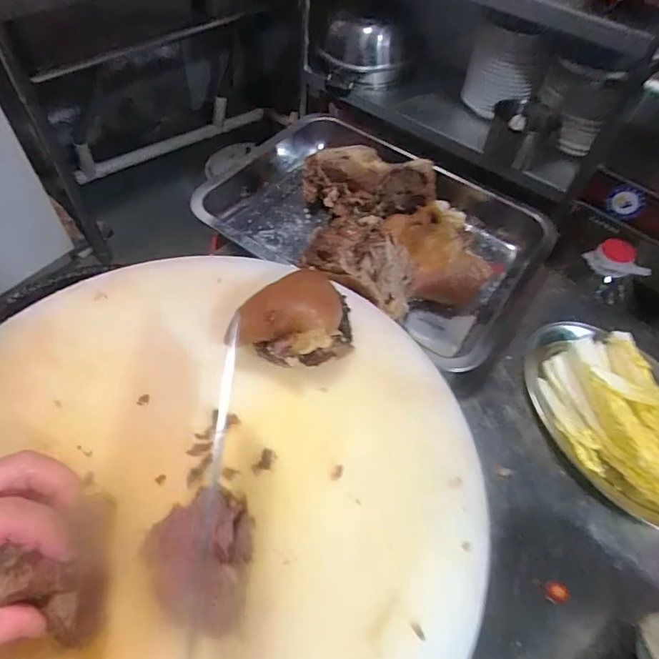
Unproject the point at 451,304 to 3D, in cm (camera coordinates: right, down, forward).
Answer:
(13.1, -2.6, 48.3)

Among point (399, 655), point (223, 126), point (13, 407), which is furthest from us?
point (223, 126)

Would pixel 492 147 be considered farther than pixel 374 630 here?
Yes

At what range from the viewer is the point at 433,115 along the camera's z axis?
1553 mm

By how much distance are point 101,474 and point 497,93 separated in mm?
1517

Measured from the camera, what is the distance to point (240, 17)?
172.4 cm

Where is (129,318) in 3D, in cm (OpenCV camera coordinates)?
(-16.0, -0.9, 35.9)

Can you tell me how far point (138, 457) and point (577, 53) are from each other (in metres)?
1.409

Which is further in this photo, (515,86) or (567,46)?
(515,86)

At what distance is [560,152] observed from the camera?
129.6cm

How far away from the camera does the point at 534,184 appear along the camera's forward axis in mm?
1268

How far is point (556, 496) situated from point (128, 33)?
4.351 feet

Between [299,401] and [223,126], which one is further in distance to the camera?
[223,126]

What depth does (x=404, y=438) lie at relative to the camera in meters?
0.314

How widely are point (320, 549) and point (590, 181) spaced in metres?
1.242

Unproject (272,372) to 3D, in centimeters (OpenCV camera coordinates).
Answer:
(-4.3, 3.3, 34.1)

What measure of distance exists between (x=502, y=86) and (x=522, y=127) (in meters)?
0.186

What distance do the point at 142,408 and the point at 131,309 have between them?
0.092 metres

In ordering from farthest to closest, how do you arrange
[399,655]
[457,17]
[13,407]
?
[457,17] > [13,407] > [399,655]

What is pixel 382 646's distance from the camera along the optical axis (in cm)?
24.5

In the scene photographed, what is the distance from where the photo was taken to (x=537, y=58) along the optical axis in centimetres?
124.9

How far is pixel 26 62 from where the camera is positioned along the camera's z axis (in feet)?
3.528

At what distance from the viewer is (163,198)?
2.013 m
